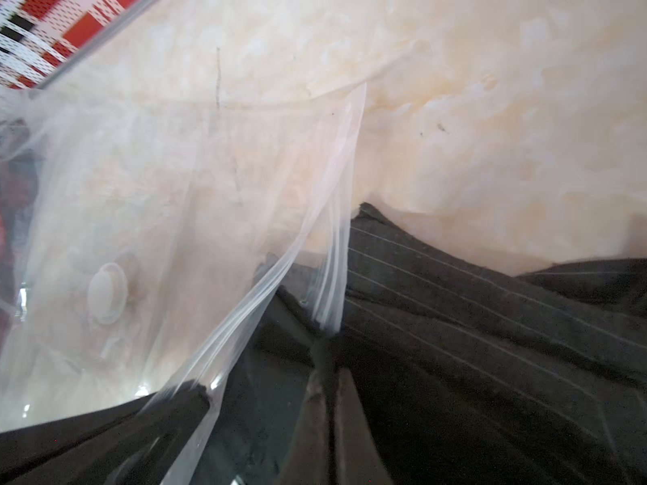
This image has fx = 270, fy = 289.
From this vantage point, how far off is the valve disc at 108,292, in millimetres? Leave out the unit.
282

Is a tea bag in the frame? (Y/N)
N

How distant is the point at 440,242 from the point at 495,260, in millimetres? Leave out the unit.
28

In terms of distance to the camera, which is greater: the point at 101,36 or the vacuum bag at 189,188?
point at 101,36

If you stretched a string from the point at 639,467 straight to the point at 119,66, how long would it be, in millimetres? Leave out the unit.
499

